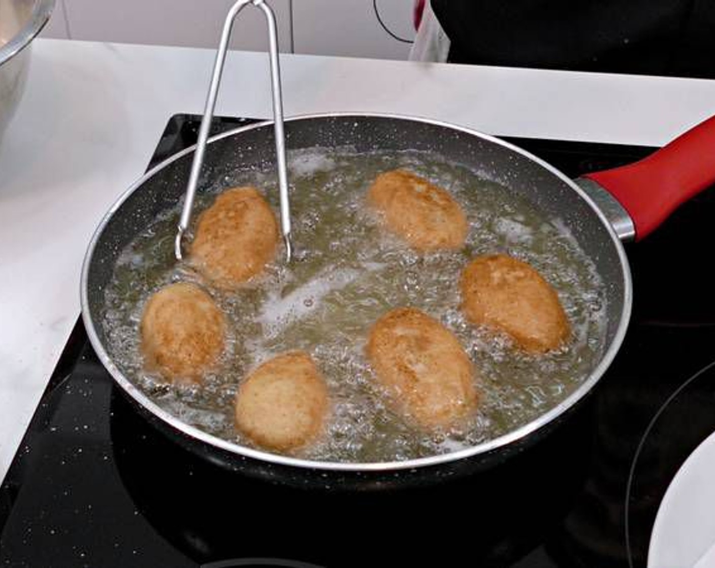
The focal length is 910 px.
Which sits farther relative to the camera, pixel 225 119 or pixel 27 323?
pixel 225 119

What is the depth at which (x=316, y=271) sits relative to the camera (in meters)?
0.81

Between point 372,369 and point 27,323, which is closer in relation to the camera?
point 372,369

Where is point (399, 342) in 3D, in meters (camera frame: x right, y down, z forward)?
(0.03, 0.04, 0.70)

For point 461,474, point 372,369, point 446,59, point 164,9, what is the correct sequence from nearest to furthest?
1. point 461,474
2. point 372,369
3. point 446,59
4. point 164,9

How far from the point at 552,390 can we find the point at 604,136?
0.44 meters

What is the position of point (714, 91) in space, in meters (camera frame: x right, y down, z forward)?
(0.43, -0.24, 1.11)

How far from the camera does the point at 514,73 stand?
1.12 metres

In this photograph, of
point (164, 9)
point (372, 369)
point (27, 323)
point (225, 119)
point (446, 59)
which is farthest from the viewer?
point (164, 9)

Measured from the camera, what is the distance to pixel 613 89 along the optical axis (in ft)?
3.63

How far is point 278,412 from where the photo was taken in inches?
25.4

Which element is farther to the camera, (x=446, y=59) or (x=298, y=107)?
(x=446, y=59)

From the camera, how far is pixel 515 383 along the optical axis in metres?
0.71

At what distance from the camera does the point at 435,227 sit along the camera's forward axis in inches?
32.4

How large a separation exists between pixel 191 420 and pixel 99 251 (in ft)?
0.58

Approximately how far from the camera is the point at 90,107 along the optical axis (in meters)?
1.09

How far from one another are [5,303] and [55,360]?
0.10 m

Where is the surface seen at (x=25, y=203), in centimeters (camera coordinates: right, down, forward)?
(-35, -9, 97)

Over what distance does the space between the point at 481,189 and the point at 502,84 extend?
266 mm

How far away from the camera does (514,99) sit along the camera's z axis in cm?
109

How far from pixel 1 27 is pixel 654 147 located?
734 mm

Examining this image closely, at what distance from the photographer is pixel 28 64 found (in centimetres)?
93

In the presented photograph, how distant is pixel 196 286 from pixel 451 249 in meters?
0.23
